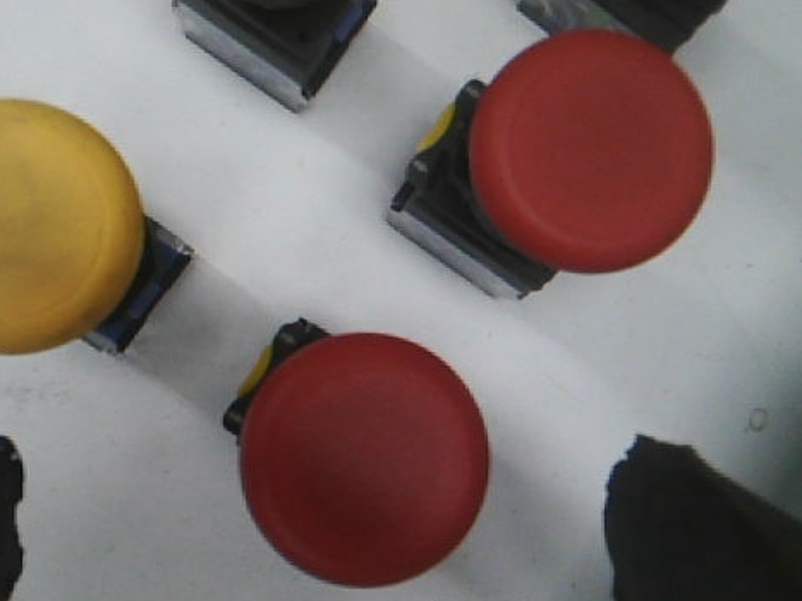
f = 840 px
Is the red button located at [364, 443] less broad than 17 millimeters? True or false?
false

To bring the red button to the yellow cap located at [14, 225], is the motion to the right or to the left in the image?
left

